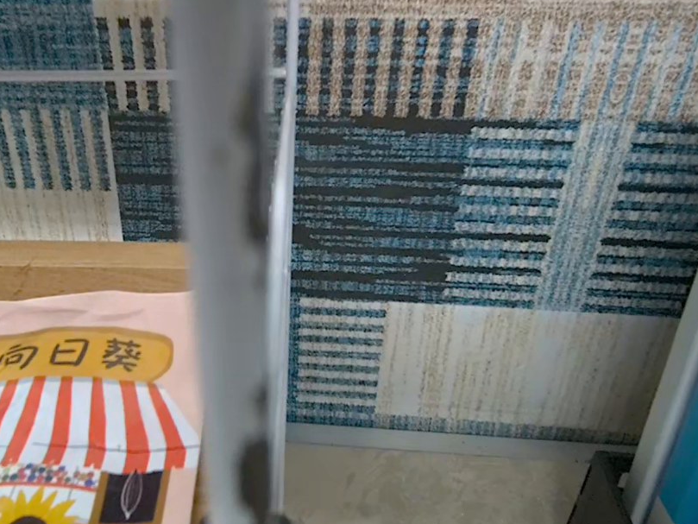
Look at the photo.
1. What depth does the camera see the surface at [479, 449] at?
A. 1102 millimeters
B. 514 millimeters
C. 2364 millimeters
B
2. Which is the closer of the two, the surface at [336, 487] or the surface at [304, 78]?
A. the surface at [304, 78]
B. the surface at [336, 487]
A
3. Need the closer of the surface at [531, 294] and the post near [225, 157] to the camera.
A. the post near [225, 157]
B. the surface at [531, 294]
A
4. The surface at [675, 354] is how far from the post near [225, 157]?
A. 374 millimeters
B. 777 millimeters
A
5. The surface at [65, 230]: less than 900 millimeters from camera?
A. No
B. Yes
B
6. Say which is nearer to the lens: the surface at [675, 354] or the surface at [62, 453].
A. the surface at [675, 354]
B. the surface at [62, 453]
B
